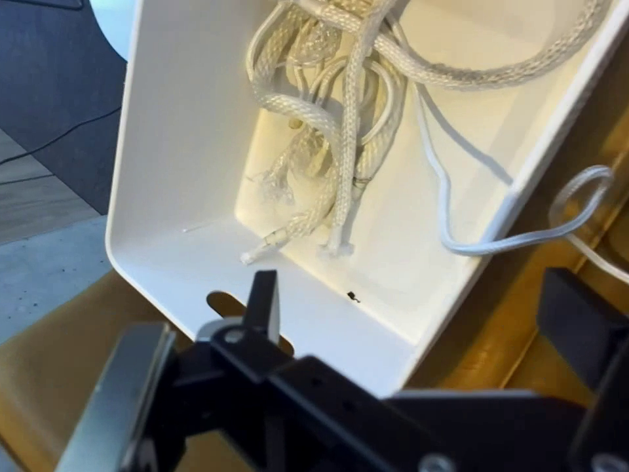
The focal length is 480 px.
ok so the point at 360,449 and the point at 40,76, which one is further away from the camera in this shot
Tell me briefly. The point at 40,76, it's more distant.
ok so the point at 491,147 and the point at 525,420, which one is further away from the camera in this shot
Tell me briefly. The point at 491,147, it's more distant.
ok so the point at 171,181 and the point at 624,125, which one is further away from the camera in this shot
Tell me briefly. The point at 171,181, it's more distant.
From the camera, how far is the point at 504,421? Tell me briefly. The point at 504,421 sits about 0.088 m away.
